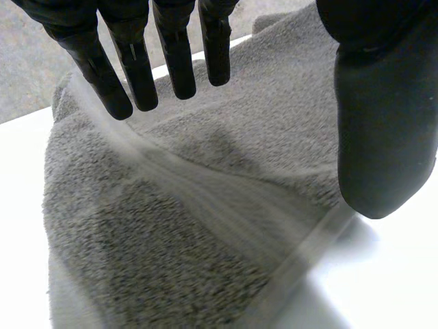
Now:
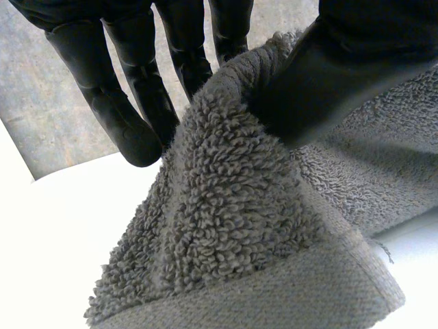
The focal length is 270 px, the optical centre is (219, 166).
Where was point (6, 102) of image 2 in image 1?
out of view
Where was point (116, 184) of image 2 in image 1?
[20, 142]
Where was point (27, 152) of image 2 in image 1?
out of view
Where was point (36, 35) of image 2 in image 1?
out of view
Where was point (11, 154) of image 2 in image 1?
out of view
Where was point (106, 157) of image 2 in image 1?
[14, 120]
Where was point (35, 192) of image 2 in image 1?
out of view
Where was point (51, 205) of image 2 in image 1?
out of view
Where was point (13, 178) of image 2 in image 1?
out of view
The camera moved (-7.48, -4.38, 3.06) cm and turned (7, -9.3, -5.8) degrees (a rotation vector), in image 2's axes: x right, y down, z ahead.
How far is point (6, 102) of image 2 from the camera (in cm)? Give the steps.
Same point in image 1: out of view, so can't triangulate
Depth by eye ≈ 56.7 cm
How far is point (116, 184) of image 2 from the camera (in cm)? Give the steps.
Same point in image 1: (20, 142)
Lens distortion: small
With the camera's turn undone = (20, 142) rotated by (-7, 9.3, 5.8) degrees = (83, 160)
Disparity in x = 83 − 116 = -33 px
Pixels from centre = 83 − 219 = -136 px
Depth = (focal length × move right − pixels from centre × move ahead) / disparity = (270 × (-7.48) − (-136) × 3.06) / (-33) = (-2019.6 − (-416.16)) / (-33) = -1603.44 / (-33) = 48.6 cm
